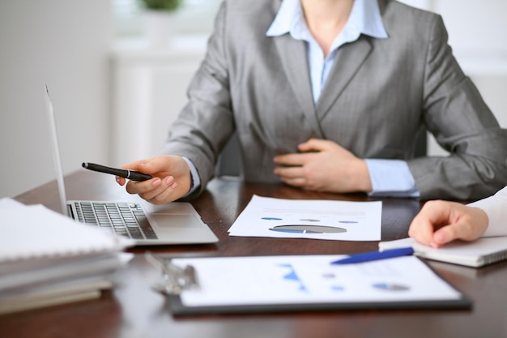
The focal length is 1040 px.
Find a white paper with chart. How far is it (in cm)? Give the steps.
Location: (308, 220)
Edges: (236, 220), (380, 220)
Span in the image = 380 - 236 = 144 px
Physical span ≈ 19.3 cm
Distance from the camera = focal length · physical span / span in the image = 1040 · 19.3 / 144 = 139.4 cm
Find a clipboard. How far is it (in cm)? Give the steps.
Location: (302, 284)
Edges: (164, 282), (470, 301)
Span in the image = √((470 - 164)² + (301 - 282)²) = 307 px
Physical span ≈ 31.8 cm
Distance from the camera = focal length · physical span / span in the image = 1040 · 31.8 / 307 = 107.7 cm
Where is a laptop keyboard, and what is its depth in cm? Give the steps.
Location: (116, 218)
Edges: (74, 206), (152, 228)
Span in the image = √((152 - 74)² + (228 - 206)²) = 81 px
Physical span ≈ 10.5 cm
Distance from the camera = focal length · physical span / span in the image = 1040 · 10.5 / 81 = 134.8 cm
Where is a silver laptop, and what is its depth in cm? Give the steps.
Location: (133, 213)
Edges: (55, 168), (214, 242)
Span in the image = √((214 - 55)² + (242 - 168)²) = 175 px
Physical span ≈ 22.5 cm
Distance from the camera = focal length · physical span / span in the image = 1040 · 22.5 / 175 = 133.7 cm
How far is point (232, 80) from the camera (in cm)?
182.7
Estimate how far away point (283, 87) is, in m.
1.783
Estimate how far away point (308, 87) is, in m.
1.762
